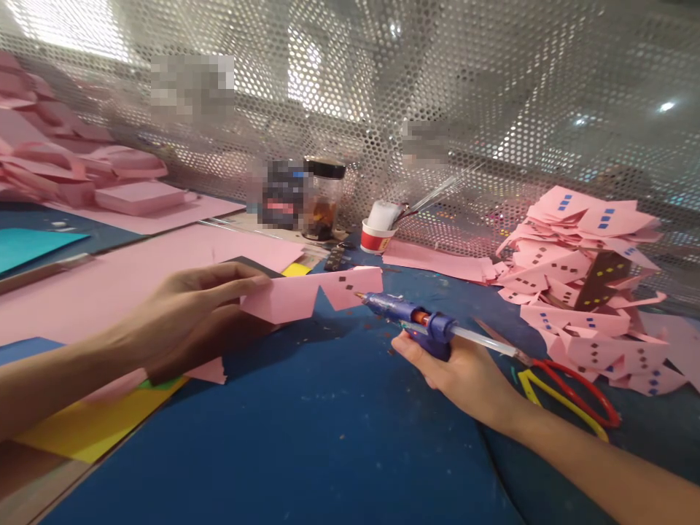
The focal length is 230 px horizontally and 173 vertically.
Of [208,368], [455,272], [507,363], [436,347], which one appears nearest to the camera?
[436,347]

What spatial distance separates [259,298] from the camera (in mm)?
255

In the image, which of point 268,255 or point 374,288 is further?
point 268,255

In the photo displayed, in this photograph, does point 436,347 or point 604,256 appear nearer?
point 436,347

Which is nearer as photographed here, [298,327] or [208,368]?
[208,368]

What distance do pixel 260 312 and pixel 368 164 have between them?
38.2 centimetres

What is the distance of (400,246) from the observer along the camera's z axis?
0.510 meters

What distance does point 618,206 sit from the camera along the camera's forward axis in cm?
26.4

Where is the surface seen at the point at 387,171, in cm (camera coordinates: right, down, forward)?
(7.3, -23.2, 43.3)

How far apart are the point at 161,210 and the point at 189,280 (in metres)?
0.391

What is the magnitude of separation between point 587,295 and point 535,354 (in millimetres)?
138

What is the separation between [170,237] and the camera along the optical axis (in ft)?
1.468

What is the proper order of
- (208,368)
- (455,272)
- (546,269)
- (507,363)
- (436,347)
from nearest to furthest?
(436,347), (208,368), (507,363), (546,269), (455,272)

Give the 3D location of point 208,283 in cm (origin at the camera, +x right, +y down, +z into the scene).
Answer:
(-13.0, 2.6, 24.6)

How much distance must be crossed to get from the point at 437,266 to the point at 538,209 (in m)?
0.223

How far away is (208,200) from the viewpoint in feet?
1.934

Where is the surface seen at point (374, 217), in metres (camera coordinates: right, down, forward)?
(0.046, -0.106, 0.409)

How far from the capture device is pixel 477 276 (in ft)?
1.392

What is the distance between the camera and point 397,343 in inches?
8.45

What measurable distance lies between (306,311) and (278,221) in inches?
13.67

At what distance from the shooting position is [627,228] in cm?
25.6

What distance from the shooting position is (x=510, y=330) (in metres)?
0.314

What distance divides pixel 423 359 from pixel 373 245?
308mm
